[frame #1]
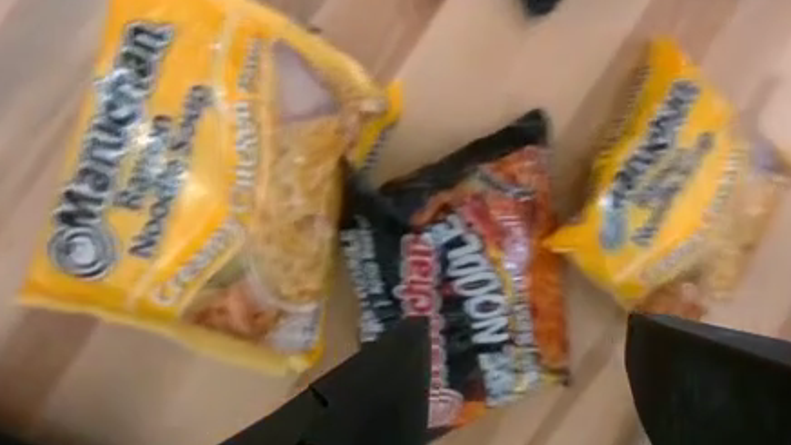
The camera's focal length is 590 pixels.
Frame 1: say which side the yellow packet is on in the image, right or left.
left
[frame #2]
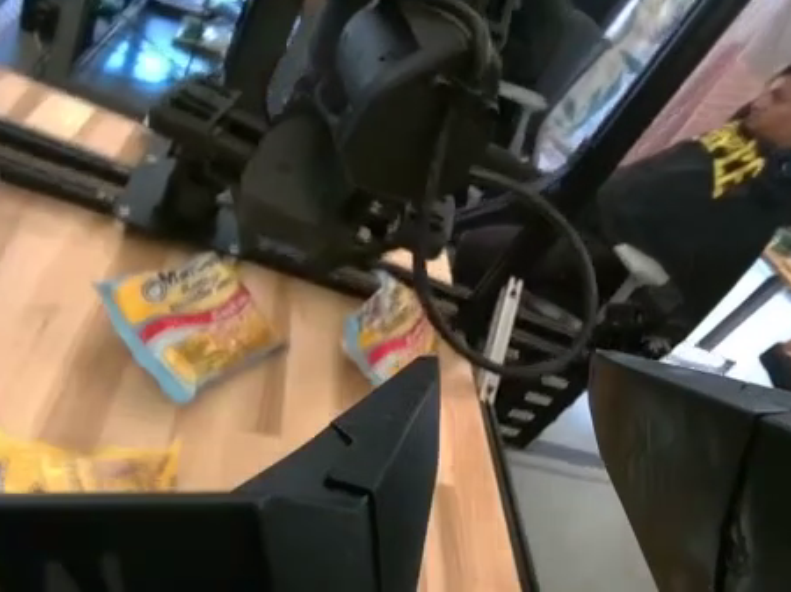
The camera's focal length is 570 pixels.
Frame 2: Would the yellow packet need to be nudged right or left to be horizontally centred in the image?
right
